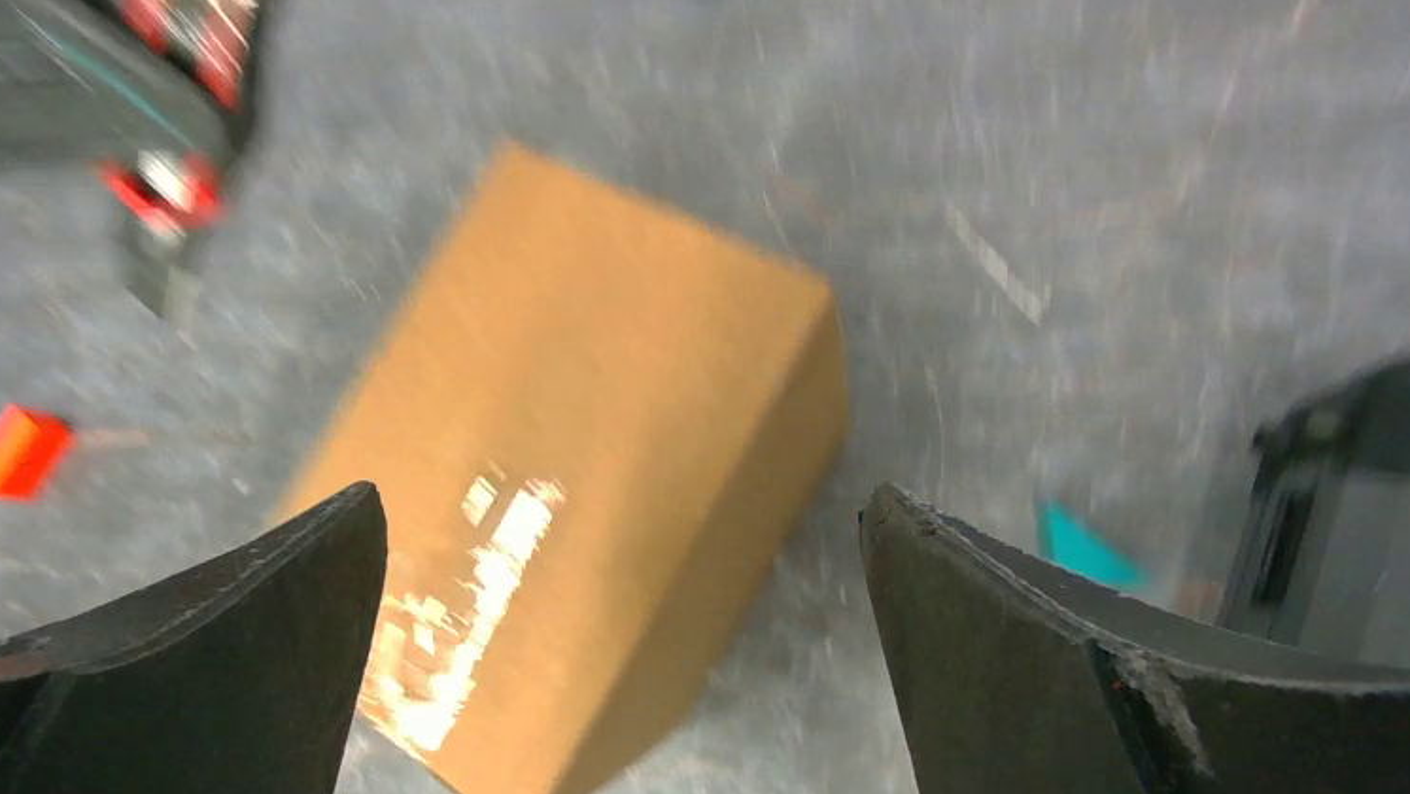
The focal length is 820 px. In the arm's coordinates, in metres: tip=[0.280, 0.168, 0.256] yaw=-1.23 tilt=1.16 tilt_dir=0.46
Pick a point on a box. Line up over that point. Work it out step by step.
Box: pixel (588, 426)
Spot straight below the gripper: (689, 530)
Gap right in the picture: about -0.026 m
Gap up in the picture: about 0.027 m
Picture right, in the arm's axes = (cos(yaw), sin(yaw)) = (cos(-1.23), sin(-1.23)) = (0.334, -0.942)
Picture up, in the arm's axes = (-sin(yaw), cos(yaw)) = (0.942, 0.334)
Move = gap right * picture right + gap up * picture up = -0.026 * (0.334, -0.942) + 0.027 * (0.942, 0.334) = (0.017, 0.034) m
Goal = tip + move = (0.280, 0.168) + (0.017, 0.034) = (0.297, 0.202) m
Distance to move = sqrt(0.017^2 + 0.034^2) = 0.038 m
Lined up before moving (within 0.02 m)? 0.038 >= 0.02, so no
